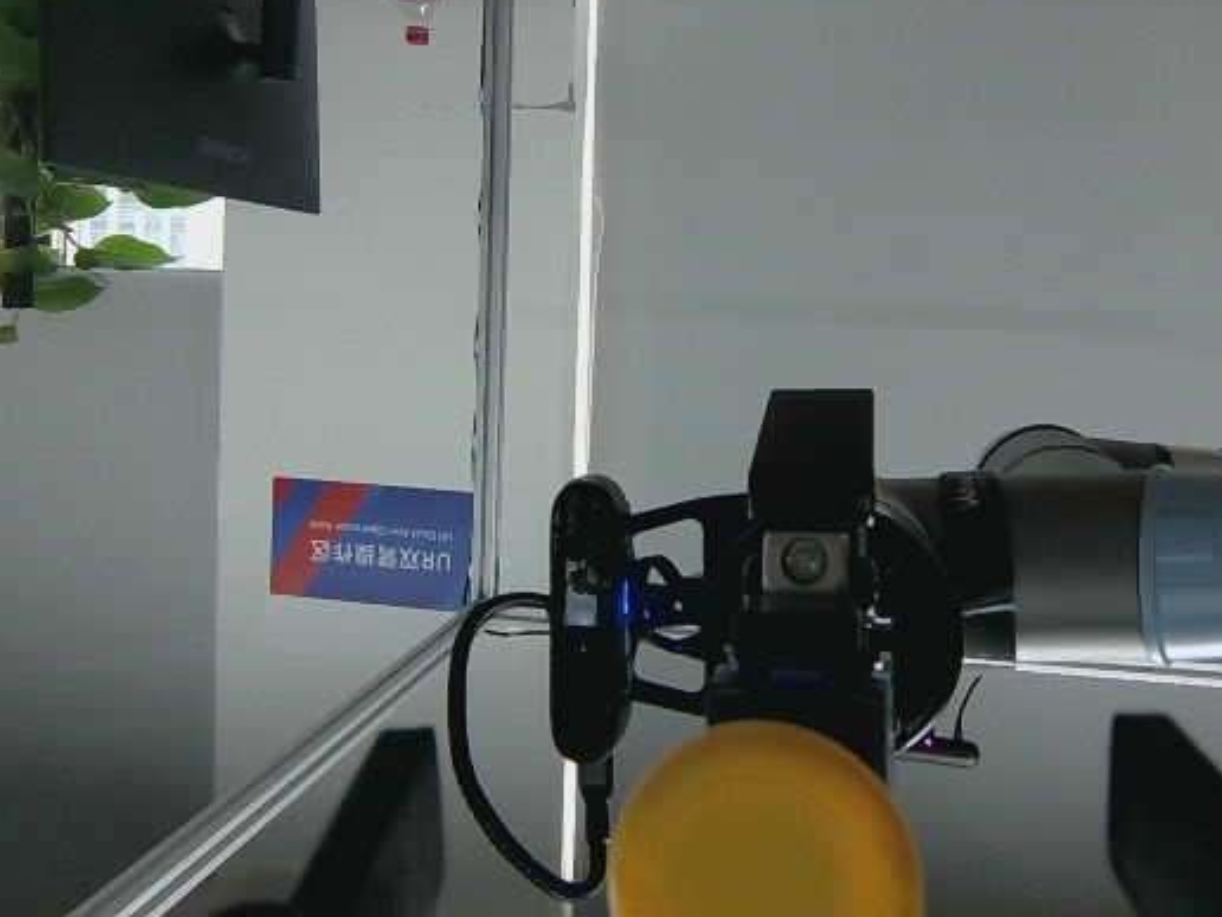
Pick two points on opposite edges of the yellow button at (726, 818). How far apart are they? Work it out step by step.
True size ≈ 4.3 cm
Endpoints: (621, 818), (903, 818)
Size in the image = 903 − 621 = 282 px
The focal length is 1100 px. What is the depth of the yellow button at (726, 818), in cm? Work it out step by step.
Distance from the camera = focal length × true size ÷ size in the image = 1100 × 4.3 ÷ 282 = 16.8 cm
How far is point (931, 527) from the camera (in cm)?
42.7
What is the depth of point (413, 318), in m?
2.557
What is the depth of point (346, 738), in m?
1.035
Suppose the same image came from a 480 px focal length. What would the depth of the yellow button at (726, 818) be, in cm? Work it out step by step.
Distance from the camera = focal length × true size ÷ size in the image = 480 × 4.3 ÷ 282 = 7.3 cm
